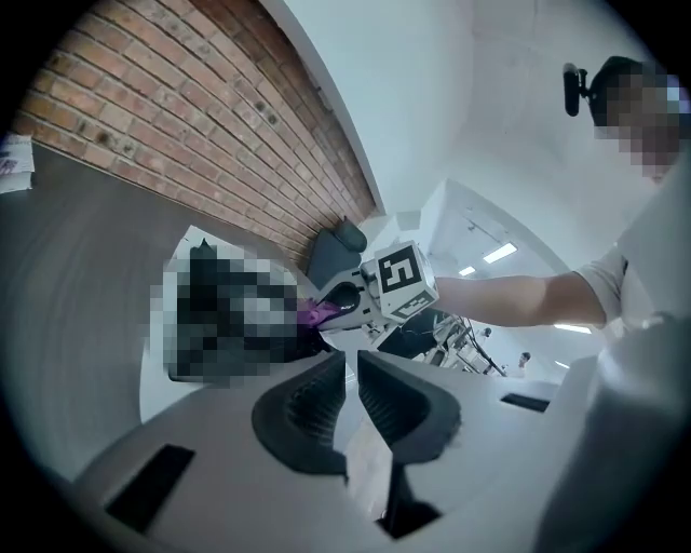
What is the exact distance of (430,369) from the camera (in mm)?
73

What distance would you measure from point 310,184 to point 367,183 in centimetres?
50.0

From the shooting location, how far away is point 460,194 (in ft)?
4.52

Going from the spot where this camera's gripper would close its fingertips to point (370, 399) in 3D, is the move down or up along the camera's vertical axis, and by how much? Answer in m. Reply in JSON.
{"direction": "down", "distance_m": 0.027}

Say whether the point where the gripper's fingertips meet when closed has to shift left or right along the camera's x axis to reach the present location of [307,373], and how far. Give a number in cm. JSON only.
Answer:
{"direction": "left", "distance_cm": 2.9}

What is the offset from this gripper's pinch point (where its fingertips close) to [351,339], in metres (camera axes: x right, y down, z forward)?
(0.004, 0.173, 0.413)

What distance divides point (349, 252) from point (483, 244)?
3.56 metres

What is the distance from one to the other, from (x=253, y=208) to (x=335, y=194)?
1.695 feet

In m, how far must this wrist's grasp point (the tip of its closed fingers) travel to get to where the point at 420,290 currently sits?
0.10

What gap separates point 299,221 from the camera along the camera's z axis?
0.91 meters

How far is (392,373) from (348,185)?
43.78 inches

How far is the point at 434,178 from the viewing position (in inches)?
50.91

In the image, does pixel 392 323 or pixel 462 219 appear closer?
pixel 392 323

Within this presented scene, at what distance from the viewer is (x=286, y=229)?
875 mm

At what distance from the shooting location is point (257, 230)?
739mm

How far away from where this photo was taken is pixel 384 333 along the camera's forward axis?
1322mm

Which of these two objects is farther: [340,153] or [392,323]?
[340,153]

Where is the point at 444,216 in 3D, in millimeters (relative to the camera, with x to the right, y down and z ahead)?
(2196, -1273, 3316)

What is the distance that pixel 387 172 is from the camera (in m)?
0.96

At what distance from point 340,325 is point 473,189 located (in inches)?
67.82

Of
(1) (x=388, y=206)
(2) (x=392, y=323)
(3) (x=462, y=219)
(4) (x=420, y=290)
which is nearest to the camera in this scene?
(4) (x=420, y=290)

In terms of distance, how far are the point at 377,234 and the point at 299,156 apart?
35.08 inches

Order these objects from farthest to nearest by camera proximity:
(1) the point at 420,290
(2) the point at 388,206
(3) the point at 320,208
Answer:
(2) the point at 388,206 > (3) the point at 320,208 > (1) the point at 420,290

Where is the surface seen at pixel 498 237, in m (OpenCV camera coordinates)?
(2.930, -0.687, 2.490)

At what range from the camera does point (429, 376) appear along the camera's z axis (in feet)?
0.22

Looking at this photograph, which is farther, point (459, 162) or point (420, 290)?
point (459, 162)

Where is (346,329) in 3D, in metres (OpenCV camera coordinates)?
(-0.003, 0.093, 0.254)
